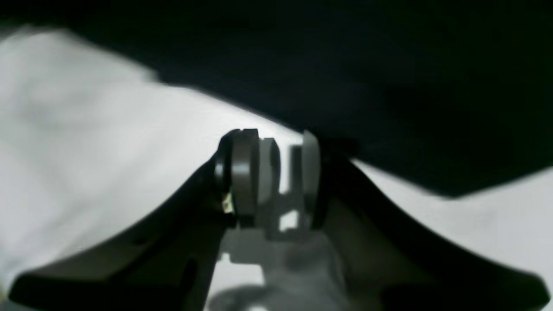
> Tell me the distance between the surface at x=408, y=18 and the spot near x=388, y=65.
1.3 inches.
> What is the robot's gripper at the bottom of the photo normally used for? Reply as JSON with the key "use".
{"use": "grasping and holding objects"}
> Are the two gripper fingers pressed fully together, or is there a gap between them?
There's a small gap between them
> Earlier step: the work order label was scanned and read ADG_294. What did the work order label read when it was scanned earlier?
ADG_294
> The surface at x=173, y=182 and the surface at x=340, y=115: distance?
5.4 inches.
> Depth check: which is nearer the camera, the spot near x=388, y=65 or the surface at x=45, y=97?
The spot near x=388, y=65.
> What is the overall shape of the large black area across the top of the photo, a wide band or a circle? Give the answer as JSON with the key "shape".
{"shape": "wide band"}
> Please report the distance between the lens and the surface at x=500, y=159.
5.6 inches.
